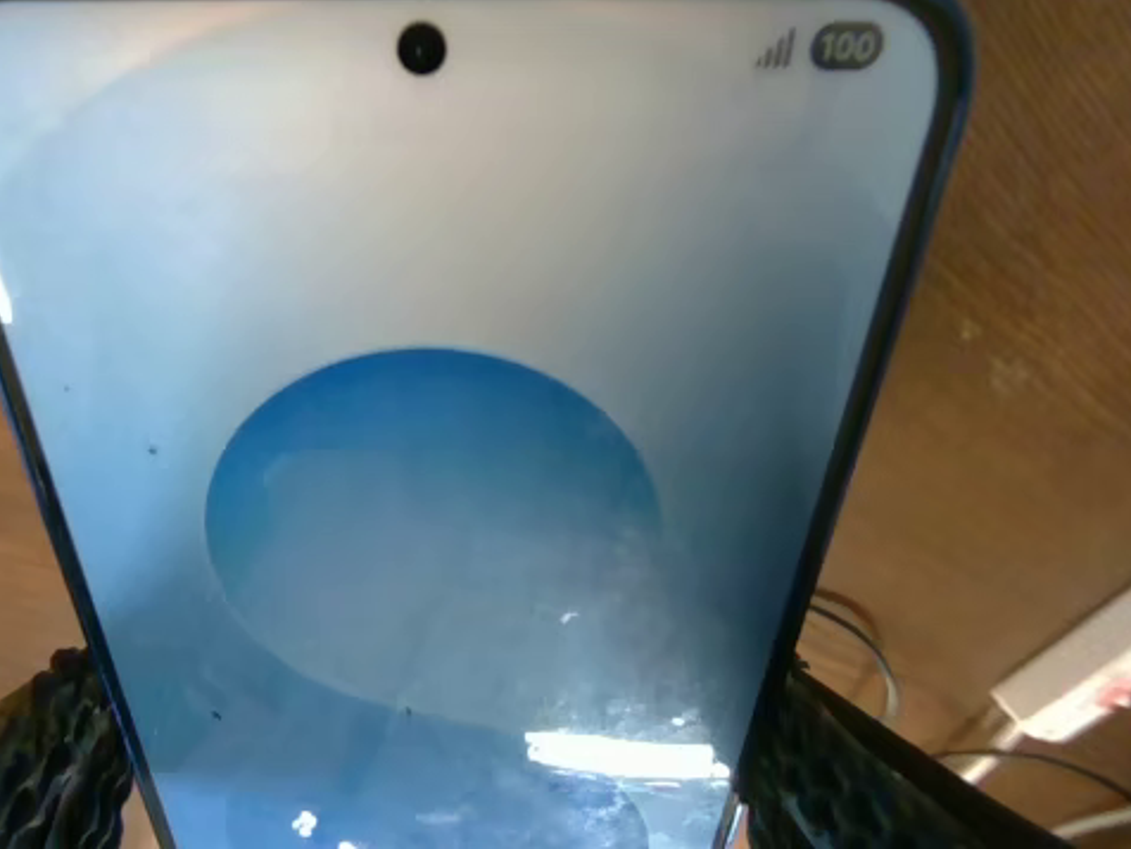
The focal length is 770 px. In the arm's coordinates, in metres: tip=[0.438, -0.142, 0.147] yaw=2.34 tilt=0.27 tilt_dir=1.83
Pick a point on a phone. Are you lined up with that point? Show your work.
Phone: at (436, 267)
Going straight down, the gripper lands at: (447, 696)
Offset right in the picture: about -0.002 m
Offset up in the picture: about 0.058 m
Picture right, in the arm's axes = (cos(yaw), sin(yaw)) = (cos(2.34), sin(2.34)) = (-0.696, 0.718)
Picture up, in the arm's axes = (-sin(yaw), cos(yaw)) = (-0.718, -0.696)
Move = offset right * picture right + offset up * picture up = -0.002 * (-0.696, 0.718) + 0.058 * (-0.718, -0.696) = (-0.040, -0.042) m
Goal = tip + move = (0.438, -0.142) + (-0.040, -0.042) = (0.398, -0.184) m
Distance to move = sqrt((-0.040)^2 + (-0.042)^2) = 0.058 m
Lined up (within 0.02 m)? 0.058 >= 0.02, so no
